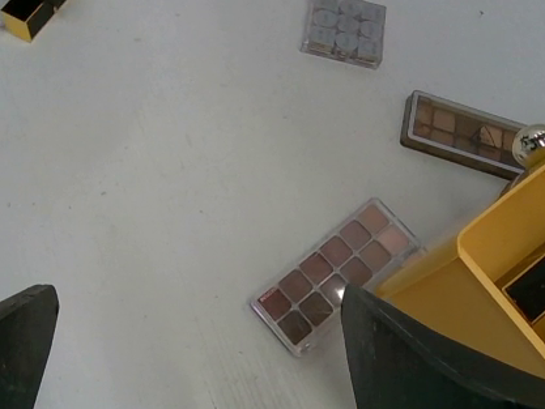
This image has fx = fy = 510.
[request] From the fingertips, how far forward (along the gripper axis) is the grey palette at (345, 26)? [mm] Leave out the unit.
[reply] 346
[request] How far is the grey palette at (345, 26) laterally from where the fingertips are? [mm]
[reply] right 114
